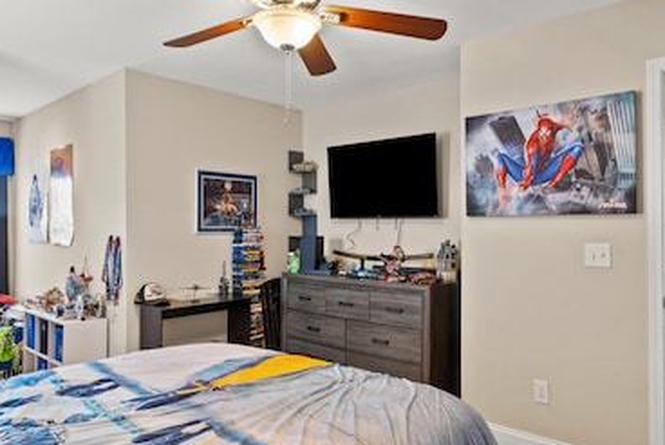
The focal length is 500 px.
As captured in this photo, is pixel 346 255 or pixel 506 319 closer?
pixel 506 319

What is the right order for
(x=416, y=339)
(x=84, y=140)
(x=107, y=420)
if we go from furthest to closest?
(x=84, y=140) > (x=416, y=339) > (x=107, y=420)

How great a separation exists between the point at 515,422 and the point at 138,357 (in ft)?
7.00

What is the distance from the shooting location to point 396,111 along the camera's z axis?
14.0 ft

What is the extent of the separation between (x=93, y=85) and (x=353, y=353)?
295cm

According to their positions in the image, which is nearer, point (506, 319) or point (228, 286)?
point (506, 319)

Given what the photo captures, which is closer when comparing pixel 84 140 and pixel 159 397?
pixel 159 397

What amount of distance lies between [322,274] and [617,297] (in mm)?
2219

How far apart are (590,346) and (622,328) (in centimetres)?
20

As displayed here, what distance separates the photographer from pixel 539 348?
2819mm

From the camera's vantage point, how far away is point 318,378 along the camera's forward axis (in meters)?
1.84

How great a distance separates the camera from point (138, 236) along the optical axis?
379 centimetres

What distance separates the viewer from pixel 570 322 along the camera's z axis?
2710 millimetres

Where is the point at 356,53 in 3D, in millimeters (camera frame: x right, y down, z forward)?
(172, -1131, 3386)

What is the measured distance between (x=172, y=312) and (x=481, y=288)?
215cm

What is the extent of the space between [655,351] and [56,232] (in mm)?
4609

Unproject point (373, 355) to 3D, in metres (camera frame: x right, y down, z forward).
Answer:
(0.30, 0.96, 3.61)

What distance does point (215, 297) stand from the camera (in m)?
4.15

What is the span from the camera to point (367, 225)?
4.42 m

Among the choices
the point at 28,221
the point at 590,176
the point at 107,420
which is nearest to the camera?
the point at 107,420

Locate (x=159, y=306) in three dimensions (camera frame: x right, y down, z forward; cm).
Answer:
(-122, 60, 365)

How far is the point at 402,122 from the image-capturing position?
13.8 feet

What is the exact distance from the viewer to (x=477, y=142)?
10.0 feet
